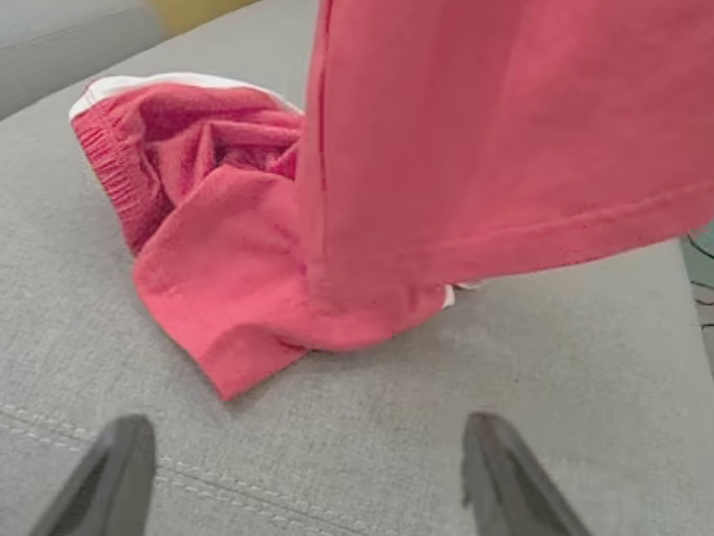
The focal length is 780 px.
(1) What's the range from the camera to the crumpled red garment at [209, 210]?
Solution: 36.4 centimetres
(2) The point at [393, 172] — depth?
Solution: 26.8 centimetres
(3) Depth reading at the point at [706, 147]?
Solution: 25.7 centimetres
(4) How much distance separates the camera from the point at [617, 10]?
Solution: 24.6 centimetres
(5) Which is farther out, the point at [190, 508] or the red jersey at [558, 35]?
Solution: the point at [190, 508]
(6) What's the camera's distance to the point at [283, 128]?
Solution: 38.3 centimetres
